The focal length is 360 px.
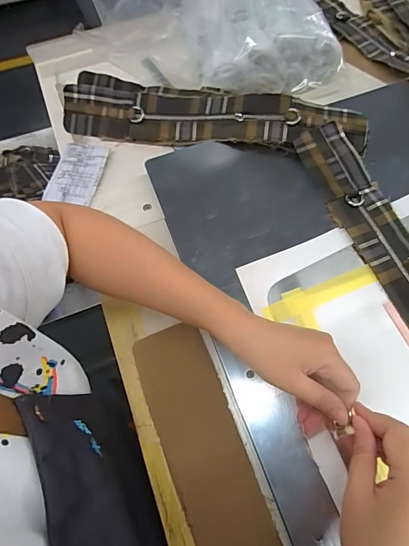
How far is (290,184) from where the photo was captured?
48.3 cm

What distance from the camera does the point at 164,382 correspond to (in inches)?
16.21

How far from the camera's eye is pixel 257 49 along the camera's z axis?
537mm

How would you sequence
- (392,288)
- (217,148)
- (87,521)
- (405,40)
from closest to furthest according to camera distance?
1. (87,521)
2. (392,288)
3. (217,148)
4. (405,40)

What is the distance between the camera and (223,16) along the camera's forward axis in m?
0.564

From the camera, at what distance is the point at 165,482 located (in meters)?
0.361

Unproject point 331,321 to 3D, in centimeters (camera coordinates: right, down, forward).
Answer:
(14.7, 5.7, 38.6)

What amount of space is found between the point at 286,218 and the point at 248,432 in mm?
265

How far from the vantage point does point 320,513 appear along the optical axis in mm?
306

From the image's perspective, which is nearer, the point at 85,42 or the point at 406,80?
the point at 406,80

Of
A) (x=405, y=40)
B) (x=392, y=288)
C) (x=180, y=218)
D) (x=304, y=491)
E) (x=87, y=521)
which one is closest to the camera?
(x=87, y=521)

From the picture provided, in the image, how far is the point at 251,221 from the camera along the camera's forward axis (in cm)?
46.6

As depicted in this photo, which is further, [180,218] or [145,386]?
[180,218]

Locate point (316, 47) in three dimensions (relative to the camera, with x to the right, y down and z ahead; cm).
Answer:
(17.3, -33.2, 54.1)

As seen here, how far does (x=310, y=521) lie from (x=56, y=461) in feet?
0.747

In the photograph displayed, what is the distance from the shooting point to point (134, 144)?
587 millimetres

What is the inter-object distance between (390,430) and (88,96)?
1.987 feet

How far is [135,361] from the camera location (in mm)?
430

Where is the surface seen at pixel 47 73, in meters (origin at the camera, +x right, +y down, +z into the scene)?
(-0.249, -0.327, 0.684)

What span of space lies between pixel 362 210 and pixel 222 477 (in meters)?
0.351

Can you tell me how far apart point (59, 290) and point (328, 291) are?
0.925 ft

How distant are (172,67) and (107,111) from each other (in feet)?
0.417

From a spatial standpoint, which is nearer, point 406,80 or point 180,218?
point 180,218
